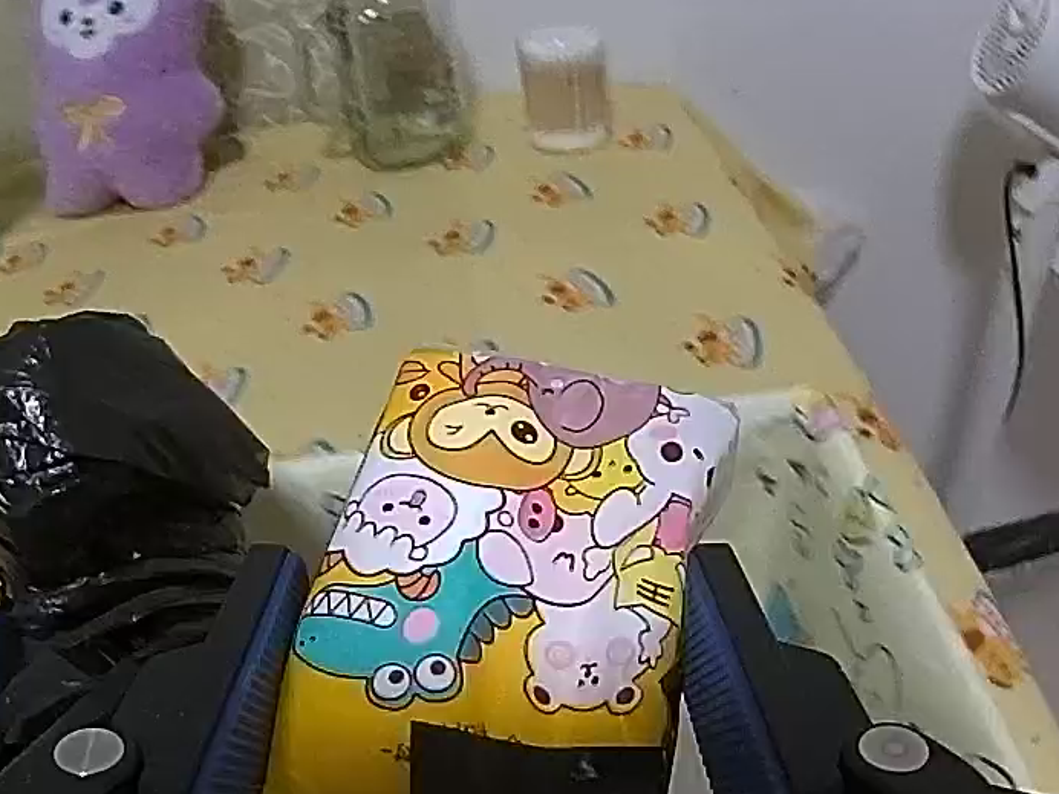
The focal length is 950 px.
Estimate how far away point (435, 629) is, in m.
0.106
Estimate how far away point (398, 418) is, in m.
0.131
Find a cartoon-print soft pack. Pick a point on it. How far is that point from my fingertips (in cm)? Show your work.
Where the fingertips would meet: pixel (496, 591), depth ≈ 12.9 cm
Cartoon-print soft pack: pixel (499, 572), depth ≈ 11.1 cm
Forward = object depth - fingertip depth = 11.1 - 12.9 = -1.8 cm
Right of the fingertips ≈ 0.0 cm
Down from the fingertips ≈ -0.8 cm
Straight-line distance = √(forward² + right² + down²) = √((-1.8)² + 0.0² + (-0.8)²) = 2.0 cm
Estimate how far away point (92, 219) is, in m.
0.603
